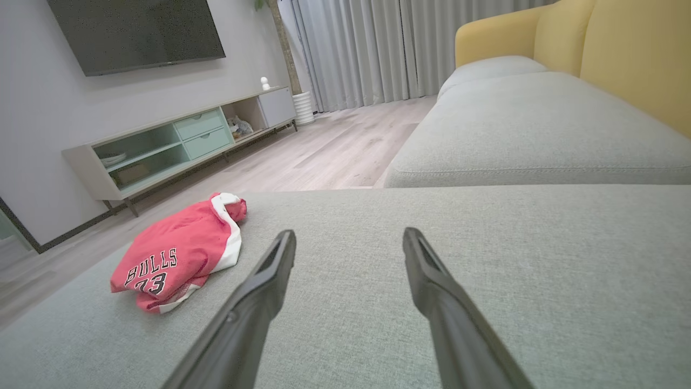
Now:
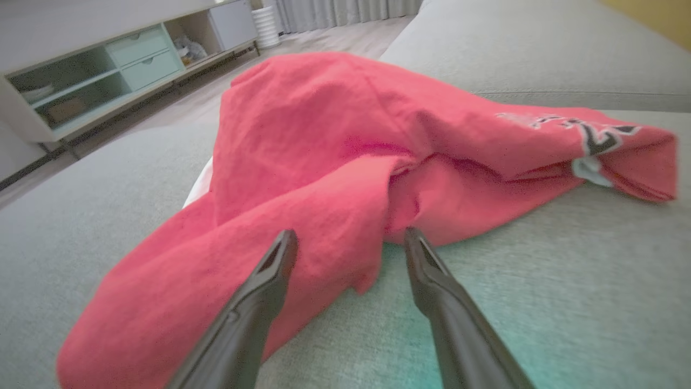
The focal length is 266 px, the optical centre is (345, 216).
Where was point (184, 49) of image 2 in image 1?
[235, 127]
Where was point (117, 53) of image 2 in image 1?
[182, 129]
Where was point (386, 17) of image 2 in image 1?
[407, 98]
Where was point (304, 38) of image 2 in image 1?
[335, 116]
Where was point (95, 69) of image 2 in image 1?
[162, 141]
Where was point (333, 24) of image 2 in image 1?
[361, 104]
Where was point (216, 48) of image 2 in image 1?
[261, 126]
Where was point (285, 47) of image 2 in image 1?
[319, 124]
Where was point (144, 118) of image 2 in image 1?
[196, 182]
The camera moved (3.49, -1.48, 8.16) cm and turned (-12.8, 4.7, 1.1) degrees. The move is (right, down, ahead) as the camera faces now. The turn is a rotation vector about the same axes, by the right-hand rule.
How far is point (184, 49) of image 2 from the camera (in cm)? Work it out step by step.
Same point in image 1: (235, 127)
Lens distortion: small
Corrected for the turn = (235, 127) rotated by (12.8, -4.7, -1.1) degrees = (192, 51)
Parallax in x = 192 - 184 = 8 px, too small to triangulate
Depth ~ 208.9 cm
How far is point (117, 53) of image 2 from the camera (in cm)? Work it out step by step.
Same point in image 1: (182, 129)
Lens distortion: too large to triangulate
Depth ~ 155.4 cm
